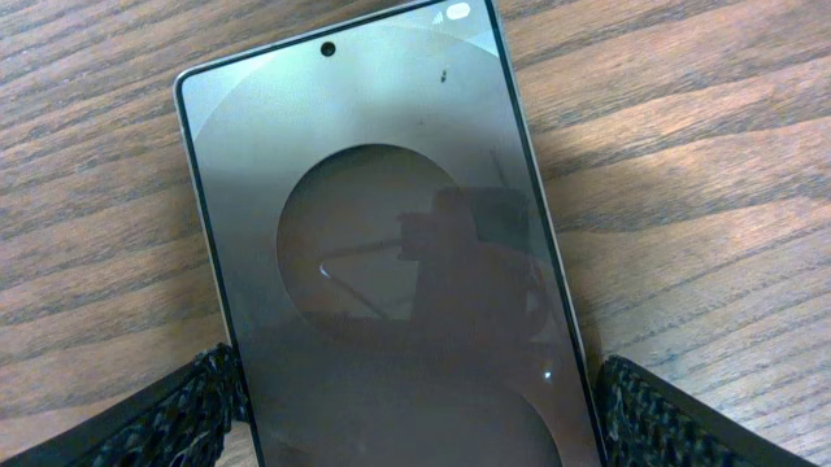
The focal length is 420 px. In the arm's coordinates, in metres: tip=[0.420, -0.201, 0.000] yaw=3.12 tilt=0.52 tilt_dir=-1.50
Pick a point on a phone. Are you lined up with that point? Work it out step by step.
Phone: pixel (399, 313)
Spot straight below the gripper: (415, 379)
Gap right in the picture ~ -0.004 m
Gap up in the picture ~ 0.015 m
Picture right, in the arm's axes = (cos(yaw), sin(yaw)) = (cos(3.12), sin(3.12)) = (-1.000, 0.022)
Picture up, in the arm's axes = (-sin(yaw), cos(yaw)) = (-0.022, -1.000)
Move = gap right * picture right + gap up * picture up = -0.004 * (-1.000, 0.022) + 0.015 * (-0.022, -1.000) = (0.004, -0.015) m
Target = tip + move = (0.420, -0.201) + (0.004, -0.015) = (0.424, -0.216) m
Distance to move = sqrt(0.004**2 + (-0.015)**2) = 0.016 m
Lined up (within 0.02 m)? 0.016 < 0.02, so yes
